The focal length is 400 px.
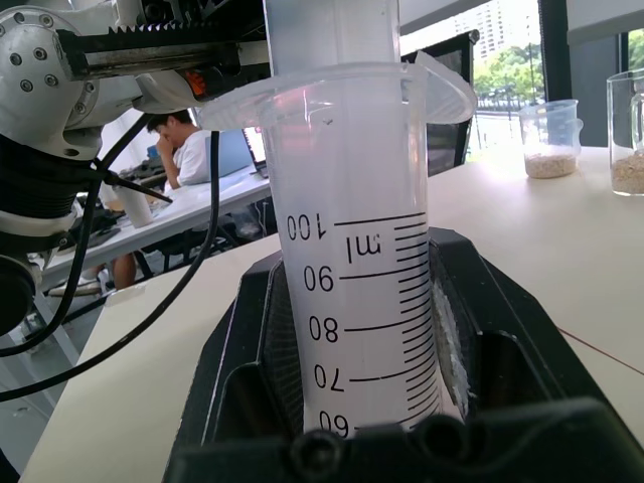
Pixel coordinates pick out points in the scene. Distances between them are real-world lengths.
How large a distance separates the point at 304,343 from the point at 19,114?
0.19 meters

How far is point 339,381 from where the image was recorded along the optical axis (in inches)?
3.11

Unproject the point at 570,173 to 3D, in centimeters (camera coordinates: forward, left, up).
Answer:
(53.3, -34.3, 9.1)

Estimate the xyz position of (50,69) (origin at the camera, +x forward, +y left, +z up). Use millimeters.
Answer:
(178, 120, 78)

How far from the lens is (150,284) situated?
59.2cm

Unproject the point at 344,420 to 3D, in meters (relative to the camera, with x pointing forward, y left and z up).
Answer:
(0.080, -0.006, -0.036)

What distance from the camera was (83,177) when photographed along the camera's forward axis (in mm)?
222

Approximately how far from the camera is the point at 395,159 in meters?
0.07

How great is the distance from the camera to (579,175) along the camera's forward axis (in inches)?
21.19

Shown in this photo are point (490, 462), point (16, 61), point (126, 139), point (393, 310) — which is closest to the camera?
point (490, 462)

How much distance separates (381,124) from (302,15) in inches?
0.97

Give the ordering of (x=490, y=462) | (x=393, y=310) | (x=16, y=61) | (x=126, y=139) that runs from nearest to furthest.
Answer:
(x=490, y=462)
(x=393, y=310)
(x=16, y=61)
(x=126, y=139)

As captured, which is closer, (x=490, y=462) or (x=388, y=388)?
(x=490, y=462)

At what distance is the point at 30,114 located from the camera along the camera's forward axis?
18.4 centimetres

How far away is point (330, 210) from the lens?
0.07 m

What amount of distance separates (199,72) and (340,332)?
0.10 meters

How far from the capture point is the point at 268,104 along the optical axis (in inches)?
2.94

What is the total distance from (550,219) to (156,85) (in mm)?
414

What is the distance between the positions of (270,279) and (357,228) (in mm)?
20

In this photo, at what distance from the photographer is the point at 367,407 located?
79 millimetres

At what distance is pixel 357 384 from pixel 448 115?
61mm

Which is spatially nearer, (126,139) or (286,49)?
(286,49)

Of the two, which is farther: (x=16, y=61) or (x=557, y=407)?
(x=16, y=61)
